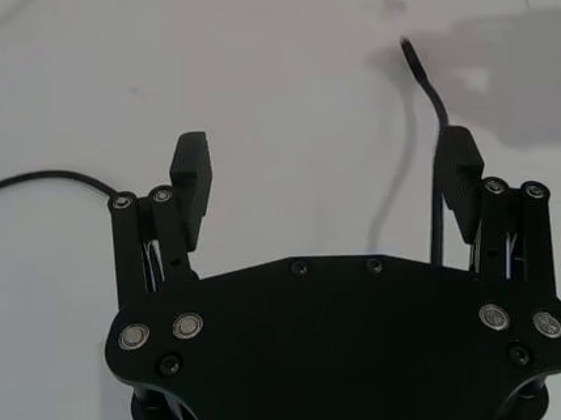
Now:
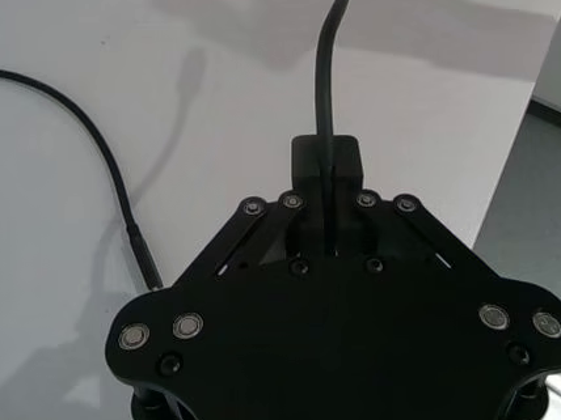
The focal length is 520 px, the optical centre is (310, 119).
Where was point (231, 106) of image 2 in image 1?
[301, 217]
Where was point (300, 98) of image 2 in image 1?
[385, 201]
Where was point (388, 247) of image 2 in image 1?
on the gripper
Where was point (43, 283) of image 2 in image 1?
out of view
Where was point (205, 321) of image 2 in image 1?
on the gripper
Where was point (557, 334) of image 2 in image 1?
on the gripper
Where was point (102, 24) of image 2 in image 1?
[173, 131]
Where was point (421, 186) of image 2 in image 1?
hidden
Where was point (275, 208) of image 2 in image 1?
on the gripper
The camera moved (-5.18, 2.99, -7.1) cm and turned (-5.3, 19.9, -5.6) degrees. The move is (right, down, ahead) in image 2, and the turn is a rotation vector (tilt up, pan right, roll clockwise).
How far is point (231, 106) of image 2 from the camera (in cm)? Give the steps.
In image 1: (301, 217)
Lens distortion: small
Corrected for the turn = (301, 217) rotated by (5.3, -19.9, 5.6) degrees = (105, 162)
Parallax in x = 105 - 231 = -126 px
Pixels from centre = 105 - 310 = -205 px
Depth = (focal length × move right - pixels from centre × move ahead) / parallax = (520 × (-5.18) - (-205) × (-7.1)) / (-126) = (-2693.6 - 1455.5) / (-126) = -4149.1 / (-126) = 32.9 cm
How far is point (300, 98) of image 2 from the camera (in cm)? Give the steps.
In image 1: (385, 201)
Lens distortion: small
Corrected for the turn = (385, 201) rotated by (5.3, -19.9, 5.6) degrees = (197, 151)
Parallax in x = 197 - 300 = -103 px
Pixels from centre = 197 - 310 = -113 px
Depth = (focal length × move right - pixels from centre × move ahead) / parallax = (520 × (-5.18) - (-113) × (-7.1)) / (-103) = (-2693.6 - 802.3) / (-103) = -3495.9 / (-103) = 33.9 cm
